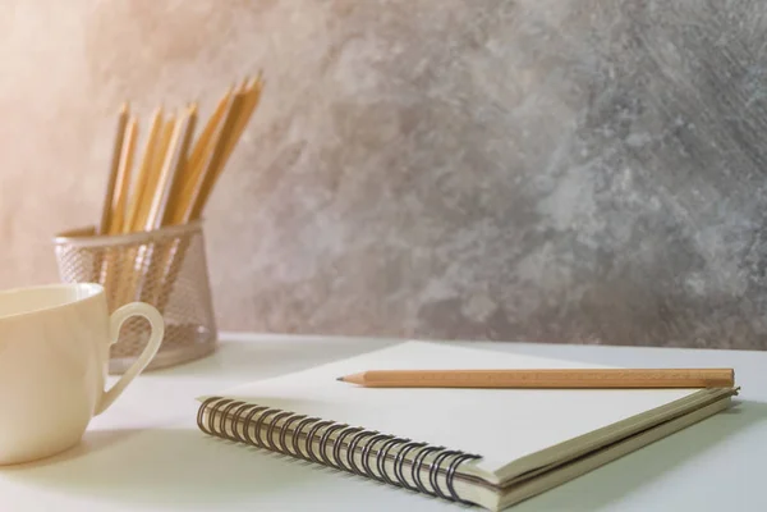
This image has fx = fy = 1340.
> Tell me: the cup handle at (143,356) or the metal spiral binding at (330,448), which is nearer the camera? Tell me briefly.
The closer one is the metal spiral binding.
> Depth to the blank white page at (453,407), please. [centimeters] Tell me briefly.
It's about 57.0 cm away.
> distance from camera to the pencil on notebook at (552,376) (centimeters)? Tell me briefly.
58.5 cm.
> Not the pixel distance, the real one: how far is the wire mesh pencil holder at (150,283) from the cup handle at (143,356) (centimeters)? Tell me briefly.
The distance is about 13.7 cm.
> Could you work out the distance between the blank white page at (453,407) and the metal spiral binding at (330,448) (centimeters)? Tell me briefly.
Looks like 5.8 cm.
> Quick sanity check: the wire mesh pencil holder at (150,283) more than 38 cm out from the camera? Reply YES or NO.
YES.
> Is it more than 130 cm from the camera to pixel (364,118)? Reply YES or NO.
NO.
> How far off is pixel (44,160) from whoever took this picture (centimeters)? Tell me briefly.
That's 95.2 cm.
